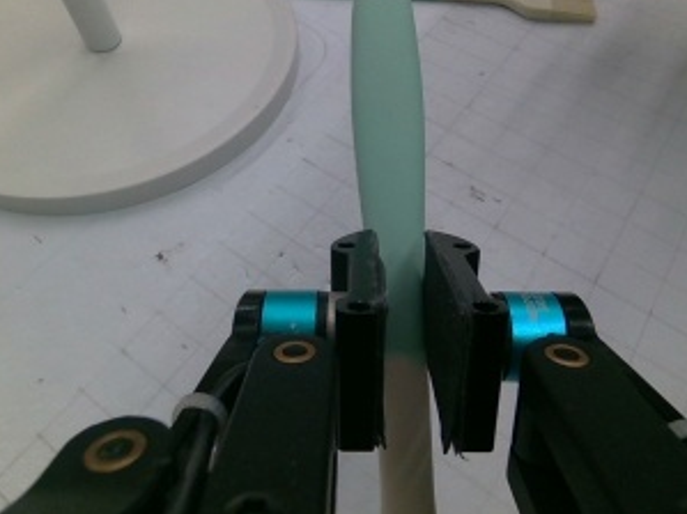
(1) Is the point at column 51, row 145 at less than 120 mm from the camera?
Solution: no
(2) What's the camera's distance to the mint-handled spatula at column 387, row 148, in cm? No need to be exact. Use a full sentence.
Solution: From the viewpoint of this photo, the mint-handled spatula at column 387, row 148 is 10 cm away.
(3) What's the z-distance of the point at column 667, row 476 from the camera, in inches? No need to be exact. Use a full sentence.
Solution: The point at column 667, row 476 lies at roughly 2 in from the camera.
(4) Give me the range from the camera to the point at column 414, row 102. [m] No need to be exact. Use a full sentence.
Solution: The camera is separated from the point at column 414, row 102 by 0.10 m.
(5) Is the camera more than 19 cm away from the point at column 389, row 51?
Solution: no
